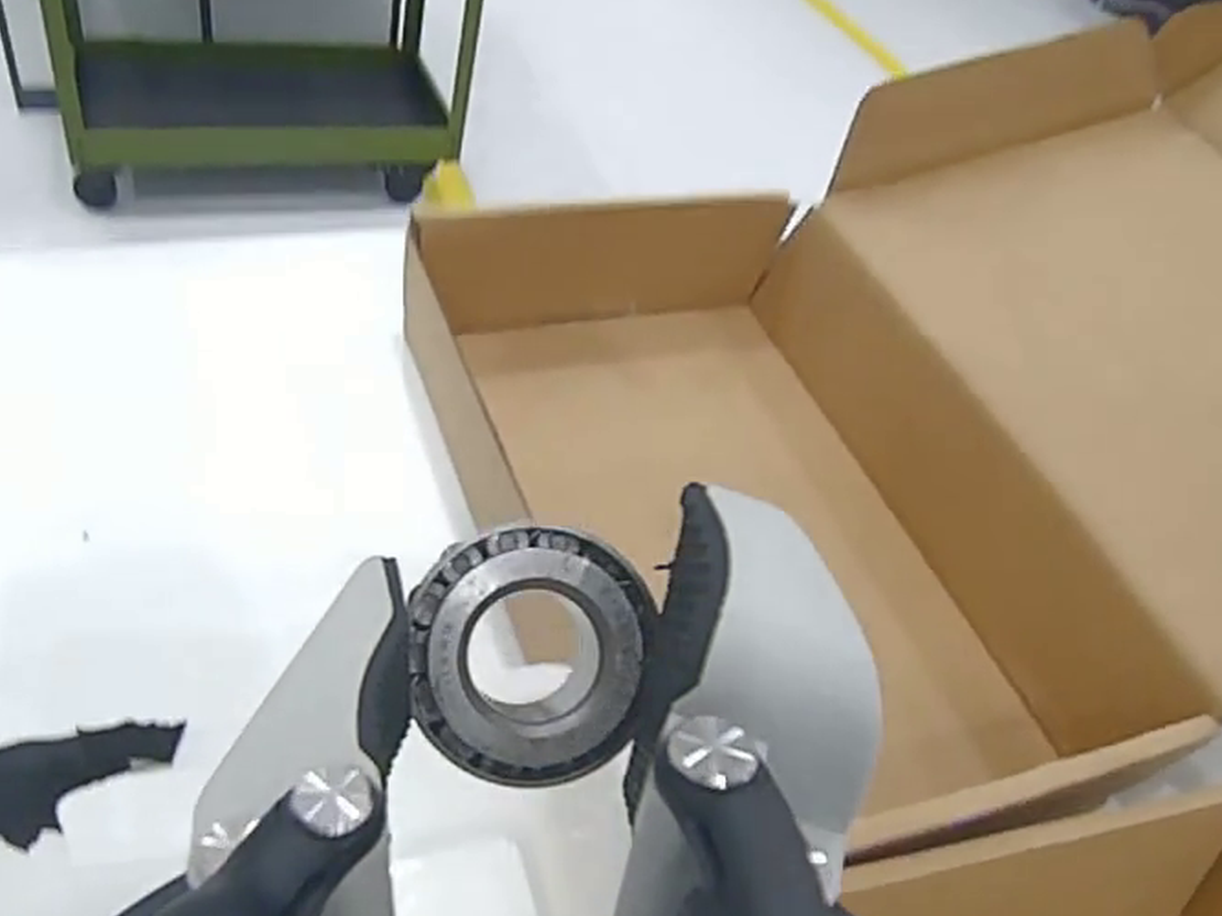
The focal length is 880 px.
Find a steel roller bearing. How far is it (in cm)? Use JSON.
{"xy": [524, 742], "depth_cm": 11.8}
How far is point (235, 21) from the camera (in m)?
1.531
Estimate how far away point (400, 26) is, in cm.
159.5
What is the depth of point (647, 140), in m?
1.747
